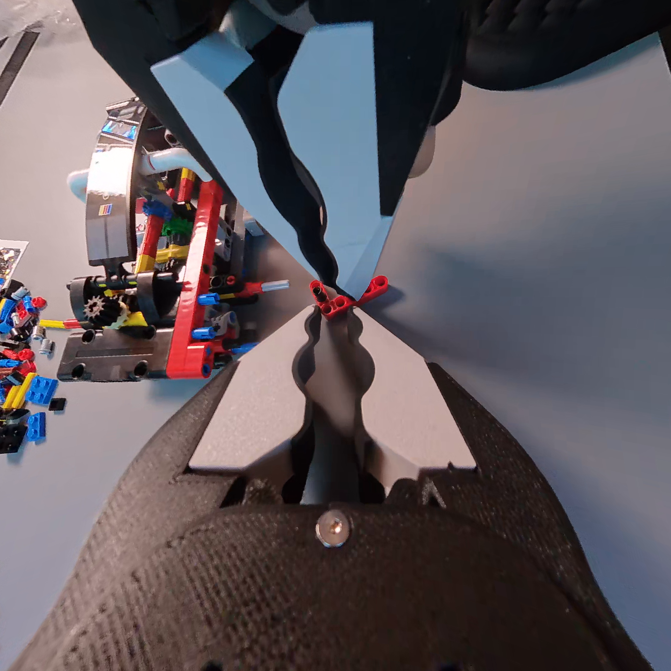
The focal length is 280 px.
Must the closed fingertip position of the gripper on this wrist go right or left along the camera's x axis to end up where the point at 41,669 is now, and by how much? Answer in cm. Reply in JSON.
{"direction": "left", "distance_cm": 4.0}

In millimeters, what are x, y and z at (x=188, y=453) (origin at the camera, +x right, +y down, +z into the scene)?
(-35, 28, 67)

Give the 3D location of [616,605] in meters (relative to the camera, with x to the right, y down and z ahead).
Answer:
(0.102, 0.097, 0.102)

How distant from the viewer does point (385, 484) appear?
0.074 m

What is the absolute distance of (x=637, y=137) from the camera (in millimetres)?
150

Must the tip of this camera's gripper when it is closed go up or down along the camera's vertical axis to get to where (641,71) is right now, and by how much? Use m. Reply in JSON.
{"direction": "up", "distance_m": 0.136}

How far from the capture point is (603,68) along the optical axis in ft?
0.543

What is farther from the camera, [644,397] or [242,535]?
[644,397]

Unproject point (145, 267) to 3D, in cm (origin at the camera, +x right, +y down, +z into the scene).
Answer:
(-9.6, -3.4, 14.1)

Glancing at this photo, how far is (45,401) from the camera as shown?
18.1 cm

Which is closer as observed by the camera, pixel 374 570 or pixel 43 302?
pixel 374 570

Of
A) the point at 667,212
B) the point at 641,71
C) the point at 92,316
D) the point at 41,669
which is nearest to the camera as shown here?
the point at 41,669

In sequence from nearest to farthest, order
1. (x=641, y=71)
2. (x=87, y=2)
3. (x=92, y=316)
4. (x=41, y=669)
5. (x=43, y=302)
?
(x=41, y=669) < (x=87, y=2) < (x=92, y=316) < (x=641, y=71) < (x=43, y=302)

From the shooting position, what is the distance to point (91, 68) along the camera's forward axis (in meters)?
0.293

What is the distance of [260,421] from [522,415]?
0.116 meters

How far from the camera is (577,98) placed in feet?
0.537

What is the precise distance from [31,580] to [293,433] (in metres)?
0.201

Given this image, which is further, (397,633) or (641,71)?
(641,71)

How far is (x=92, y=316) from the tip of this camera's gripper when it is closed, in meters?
0.106

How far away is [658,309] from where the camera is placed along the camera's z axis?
126mm

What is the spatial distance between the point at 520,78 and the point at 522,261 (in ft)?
0.393

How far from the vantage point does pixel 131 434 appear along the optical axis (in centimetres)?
16.3

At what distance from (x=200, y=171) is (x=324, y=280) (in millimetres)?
79

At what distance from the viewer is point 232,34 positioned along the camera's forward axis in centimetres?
7.3

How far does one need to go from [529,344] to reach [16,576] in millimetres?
294

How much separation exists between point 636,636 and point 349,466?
0.113 m

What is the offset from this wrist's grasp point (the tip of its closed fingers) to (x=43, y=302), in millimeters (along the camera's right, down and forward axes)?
(-215, -10, 55)
